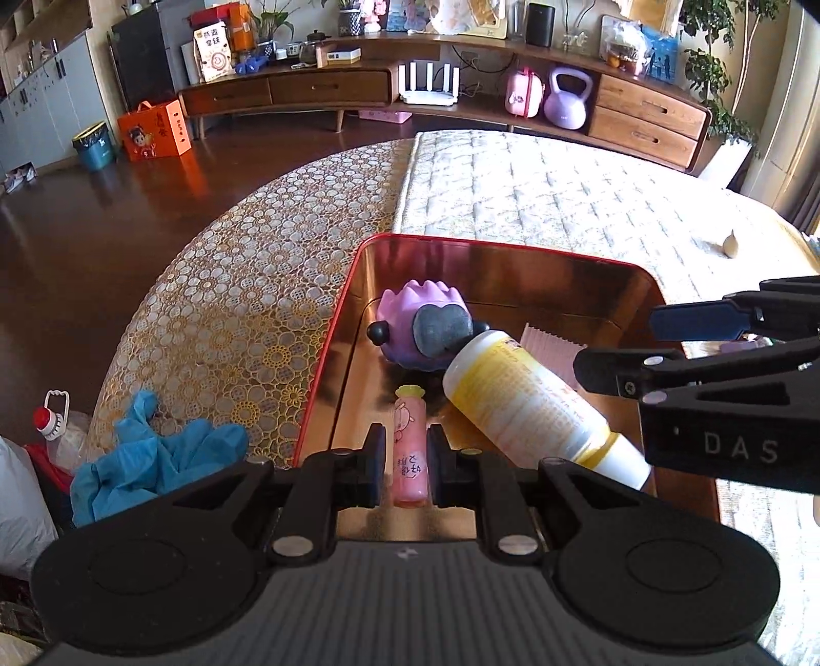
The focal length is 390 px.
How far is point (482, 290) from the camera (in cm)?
23.8
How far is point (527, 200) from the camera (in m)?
0.356
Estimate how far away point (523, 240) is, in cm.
31.5
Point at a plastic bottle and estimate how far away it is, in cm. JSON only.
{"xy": [525, 408], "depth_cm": 16.1}
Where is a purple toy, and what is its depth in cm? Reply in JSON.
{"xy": [425, 325], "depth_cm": 18.4}
